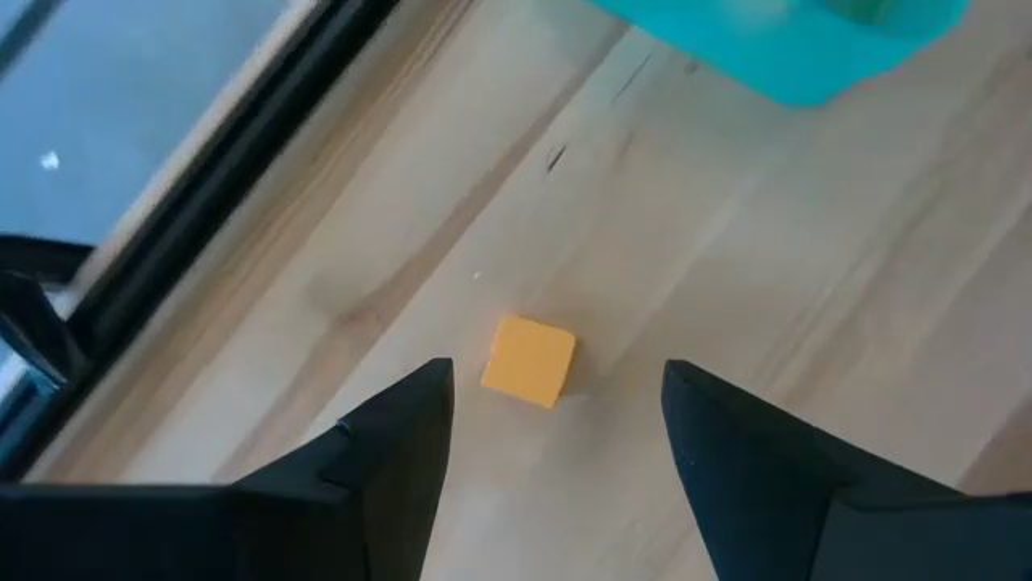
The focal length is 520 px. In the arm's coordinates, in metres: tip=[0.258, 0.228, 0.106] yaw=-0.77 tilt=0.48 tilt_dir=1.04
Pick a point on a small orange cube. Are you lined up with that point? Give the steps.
Small orange cube: at (529, 359)
Going straight down, the gripper lands at: (578, 370)
Error right in the image ≈ -0.018 m
Error up in the image ≈ 0.005 m
Image right, in the arm's axes = (cos(yaw), sin(yaw)) = (cos(-0.77), sin(-0.77)) = (0.718, -0.696)
Image up, in the arm's axes = (-sin(yaw), cos(yaw)) = (0.696, 0.718)
Move = error right * image right + error up * image up = -0.018 * (0.718, -0.696) + 0.005 * (0.696, 0.718) = (-0.009, 0.016) m
Goal = tip + move = (0.258, 0.228) + (-0.009, 0.016) = (0.249, 0.244) m
Distance to move = sqrt((-0.009)^2 + 0.016^2) = 0.018 m
Lined up (within 0.02 m)? 0.018 < 0.02, so yes
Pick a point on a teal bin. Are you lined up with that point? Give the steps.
Teal bin: at (774, 39)
Going straight down, the gripper lands at: (578, 370)
Error right in the image ≈ 0.075 m
Error up in the image ≈ 0.120 m
Image right, in the arm's axes = (cos(yaw), sin(yaw)) = (cos(-0.77), sin(-0.77)) = (0.718, -0.696)
Image up, in the arm's axes = (-sin(yaw), cos(yaw)) = (0.696, 0.718)
Move = error right * image right + error up * image up = 0.075 * (0.718, -0.696) + 0.120 * (0.696, 0.718) = (0.137, 0.034) m
Goal = tip + move = (0.258, 0.228) + (0.137, 0.034) = (0.395, 0.262) m
Distance to move = sqrt(0.137^2 + 0.034^2) = 0.141 m
Lined up (within 0.02 m)? 0.141 >= 0.02, so no
